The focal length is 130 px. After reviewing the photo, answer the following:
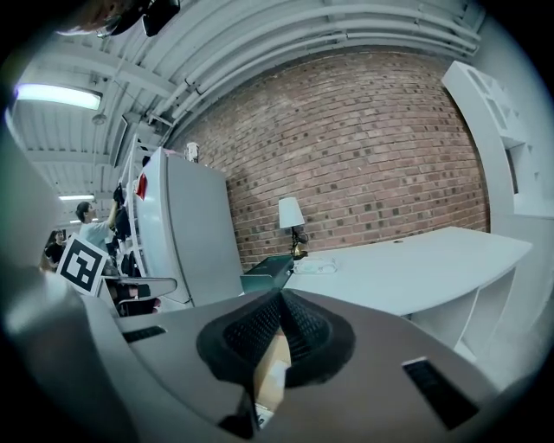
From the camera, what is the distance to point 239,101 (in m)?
1.102

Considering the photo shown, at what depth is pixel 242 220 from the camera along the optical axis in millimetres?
1120

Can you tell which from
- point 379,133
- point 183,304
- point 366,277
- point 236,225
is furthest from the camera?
point 236,225

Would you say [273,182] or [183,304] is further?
[273,182]

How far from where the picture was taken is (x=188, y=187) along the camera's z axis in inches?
28.48

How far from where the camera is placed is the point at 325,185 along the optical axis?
86.6 centimetres

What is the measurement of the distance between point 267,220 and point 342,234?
574 mm

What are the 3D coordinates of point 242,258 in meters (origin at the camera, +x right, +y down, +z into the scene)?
(-0.332, 0.364, 1.145)

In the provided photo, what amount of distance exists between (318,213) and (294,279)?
0.510 m

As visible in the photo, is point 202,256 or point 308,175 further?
point 308,175

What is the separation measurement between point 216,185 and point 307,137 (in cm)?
80.8

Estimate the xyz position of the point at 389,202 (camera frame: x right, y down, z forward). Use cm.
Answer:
(74.3, -11.1, 71.6)

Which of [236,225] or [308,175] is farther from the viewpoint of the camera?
[236,225]

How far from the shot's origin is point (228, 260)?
37.64 inches

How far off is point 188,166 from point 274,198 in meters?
0.663

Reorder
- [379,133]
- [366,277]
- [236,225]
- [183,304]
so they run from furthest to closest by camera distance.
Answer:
[236,225], [379,133], [183,304], [366,277]

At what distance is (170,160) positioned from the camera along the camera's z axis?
61.6 cm

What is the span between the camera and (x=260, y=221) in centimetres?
105.6

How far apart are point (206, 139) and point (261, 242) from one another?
4.412ft

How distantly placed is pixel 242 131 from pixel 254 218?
2.791ft

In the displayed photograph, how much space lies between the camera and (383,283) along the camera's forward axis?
33.3cm

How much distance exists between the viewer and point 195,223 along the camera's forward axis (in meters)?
0.739

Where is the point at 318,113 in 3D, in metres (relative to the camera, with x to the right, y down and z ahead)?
(0.310, -0.832, 0.846)
